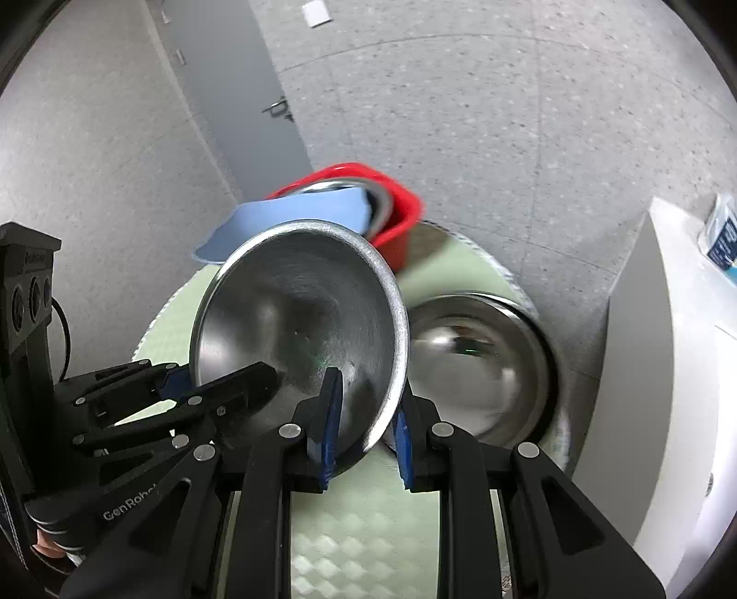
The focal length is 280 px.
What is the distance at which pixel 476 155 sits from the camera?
64.6 centimetres

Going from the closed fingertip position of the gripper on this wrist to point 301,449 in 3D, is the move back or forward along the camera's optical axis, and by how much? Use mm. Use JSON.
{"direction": "back", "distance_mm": 54}

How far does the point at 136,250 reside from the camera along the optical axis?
4.735ft

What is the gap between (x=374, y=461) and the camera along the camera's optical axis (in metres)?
0.210

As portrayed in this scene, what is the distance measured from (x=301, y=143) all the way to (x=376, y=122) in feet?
1.520

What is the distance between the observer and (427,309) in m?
0.202

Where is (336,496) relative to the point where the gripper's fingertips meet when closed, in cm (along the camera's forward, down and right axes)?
(6.8, 11.9, -2.2)

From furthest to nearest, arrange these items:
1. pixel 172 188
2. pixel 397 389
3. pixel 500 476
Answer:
pixel 172 188 > pixel 397 389 > pixel 500 476

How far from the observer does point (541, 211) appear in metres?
0.648

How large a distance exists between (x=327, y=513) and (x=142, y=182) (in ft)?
6.358

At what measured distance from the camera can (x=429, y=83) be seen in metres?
0.552

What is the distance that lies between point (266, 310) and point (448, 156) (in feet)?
2.421

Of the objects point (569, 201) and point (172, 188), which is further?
point (172, 188)

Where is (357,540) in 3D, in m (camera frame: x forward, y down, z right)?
(0.170, 0.184, -0.004)

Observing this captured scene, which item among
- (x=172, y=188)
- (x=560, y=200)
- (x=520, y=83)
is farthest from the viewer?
(x=172, y=188)

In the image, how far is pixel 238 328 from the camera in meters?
0.158

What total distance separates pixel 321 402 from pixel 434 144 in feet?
2.608

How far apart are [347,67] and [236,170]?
1.195m

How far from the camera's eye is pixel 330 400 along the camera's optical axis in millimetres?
95

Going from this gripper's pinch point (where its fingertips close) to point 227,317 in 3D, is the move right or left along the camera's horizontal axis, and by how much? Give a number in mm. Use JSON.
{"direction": "left", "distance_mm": 79}

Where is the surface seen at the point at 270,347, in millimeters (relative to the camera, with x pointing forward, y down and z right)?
(161, 25, -53)

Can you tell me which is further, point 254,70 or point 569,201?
point 254,70

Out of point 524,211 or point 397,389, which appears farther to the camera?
point 524,211

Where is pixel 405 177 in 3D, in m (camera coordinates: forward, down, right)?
(0.848, -0.400, 0.134)

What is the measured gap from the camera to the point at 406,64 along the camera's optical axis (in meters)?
0.536

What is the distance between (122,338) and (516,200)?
2278mm

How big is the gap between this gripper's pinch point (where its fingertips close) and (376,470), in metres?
0.123
